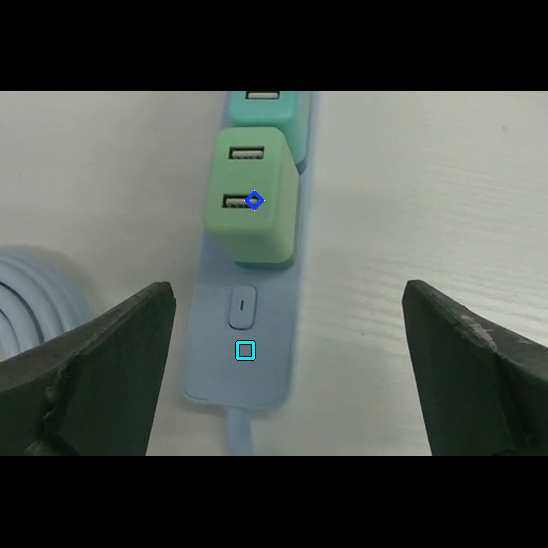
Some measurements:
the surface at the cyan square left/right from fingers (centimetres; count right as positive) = -1.7
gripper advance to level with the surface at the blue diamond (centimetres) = 2.5
